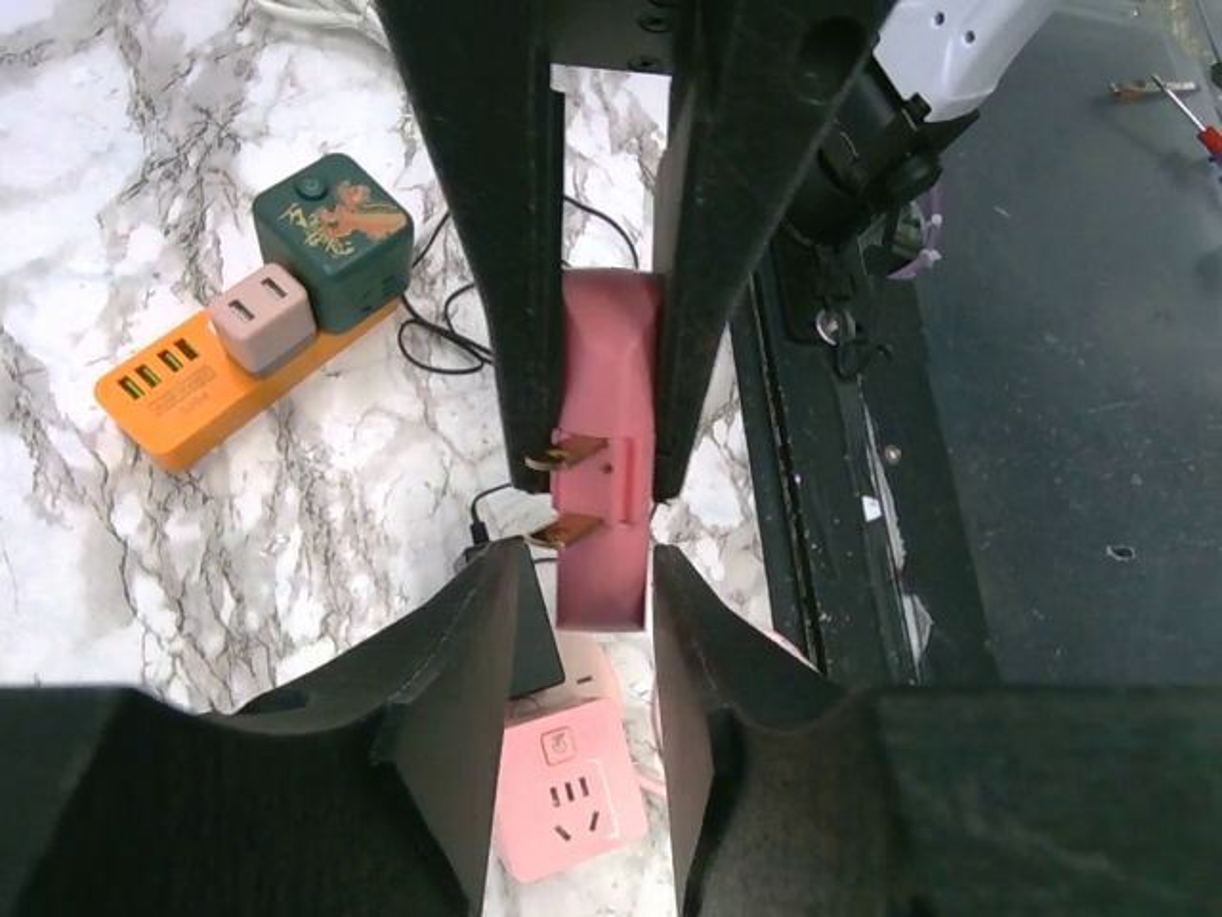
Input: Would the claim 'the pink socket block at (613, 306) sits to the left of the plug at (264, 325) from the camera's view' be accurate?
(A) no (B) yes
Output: A
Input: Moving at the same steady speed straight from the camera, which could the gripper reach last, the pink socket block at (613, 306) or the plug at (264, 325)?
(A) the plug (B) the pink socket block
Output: A
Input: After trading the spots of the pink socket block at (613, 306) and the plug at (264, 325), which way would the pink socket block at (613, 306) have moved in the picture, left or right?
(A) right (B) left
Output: B
